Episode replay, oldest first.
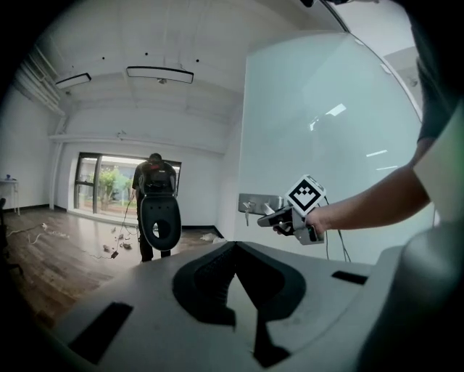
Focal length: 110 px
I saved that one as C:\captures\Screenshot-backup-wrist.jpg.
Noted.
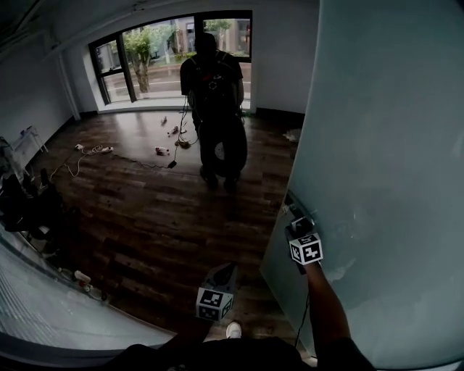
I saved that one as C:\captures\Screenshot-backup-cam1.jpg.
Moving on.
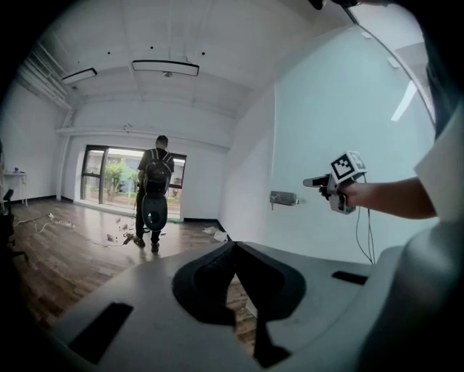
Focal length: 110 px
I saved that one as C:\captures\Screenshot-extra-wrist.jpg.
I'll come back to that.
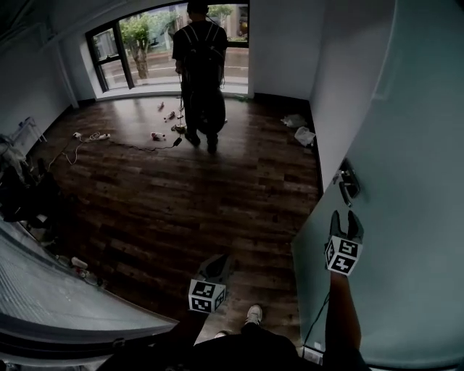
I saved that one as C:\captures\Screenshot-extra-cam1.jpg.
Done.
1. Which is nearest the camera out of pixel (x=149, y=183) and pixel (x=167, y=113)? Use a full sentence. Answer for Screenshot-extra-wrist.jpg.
In the depth comparison of pixel (x=149, y=183) and pixel (x=167, y=113), the closer one is pixel (x=149, y=183).
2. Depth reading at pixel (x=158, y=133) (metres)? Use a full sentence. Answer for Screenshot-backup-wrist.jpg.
From the lens, pixel (x=158, y=133) is about 2.26 m away.
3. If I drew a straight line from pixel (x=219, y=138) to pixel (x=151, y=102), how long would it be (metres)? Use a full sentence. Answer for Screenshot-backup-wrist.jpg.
The distance separating pixel (x=219, y=138) and pixel (x=151, y=102) is roughly 2.13 m.
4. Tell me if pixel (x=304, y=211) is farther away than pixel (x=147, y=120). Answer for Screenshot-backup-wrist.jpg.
No
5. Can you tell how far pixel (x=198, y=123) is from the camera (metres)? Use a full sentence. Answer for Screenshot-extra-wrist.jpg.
Judging by eye, pixel (x=198, y=123) is 2.58 m from the camera.
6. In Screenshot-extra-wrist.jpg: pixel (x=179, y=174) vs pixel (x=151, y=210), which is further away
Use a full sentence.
Of pixel (x=179, y=174) and pixel (x=151, y=210), the more remote from the camera is pixel (x=179, y=174).
